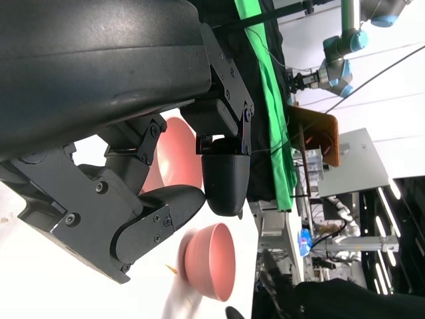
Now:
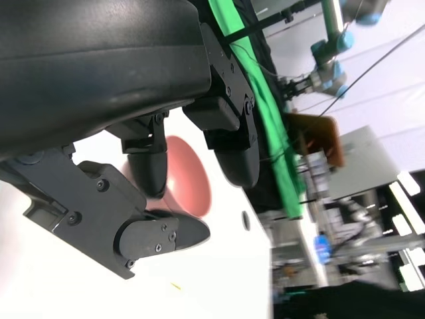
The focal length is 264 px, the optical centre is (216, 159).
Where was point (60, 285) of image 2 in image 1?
[65, 260]
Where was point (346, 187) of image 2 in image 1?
[337, 186]
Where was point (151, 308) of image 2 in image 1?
[146, 288]
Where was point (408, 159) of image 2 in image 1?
[398, 165]
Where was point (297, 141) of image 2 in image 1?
[297, 136]
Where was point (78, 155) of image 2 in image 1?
hidden
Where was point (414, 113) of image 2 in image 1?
[412, 122]
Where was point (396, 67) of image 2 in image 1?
[402, 73]
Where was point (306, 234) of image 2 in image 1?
[292, 227]
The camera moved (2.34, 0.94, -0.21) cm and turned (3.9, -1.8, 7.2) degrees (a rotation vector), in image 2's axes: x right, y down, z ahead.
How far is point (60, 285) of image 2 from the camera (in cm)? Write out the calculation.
In image 1: (65, 260)
Lens distortion: small
Corrected for the turn = (65, 260) rotated by (-3.9, 1.8, -7.2) degrees = (86, 297)
Disparity in x = 86 - 60 = 26 px
Pixels from centre = 86 - 216 = -130 px
Depth = (focal length * move right - pixels from centre * move ahead) / disparity = (264 * 2.34 - (-130) * (-0.21)) / 26 = (617.76 - 27.3) / 26 = 590.46 / 26 = 22.7 cm
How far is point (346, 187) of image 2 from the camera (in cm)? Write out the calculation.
In image 1: (337, 186)
Lens distortion: small
Corrected for the turn = (337, 186) rotated by (-3.9, 1.8, -7.2) degrees = (352, 188)
Disparity in x = 352 - 346 = 6 px, too small to triangulate
Depth ~ 147.4 cm
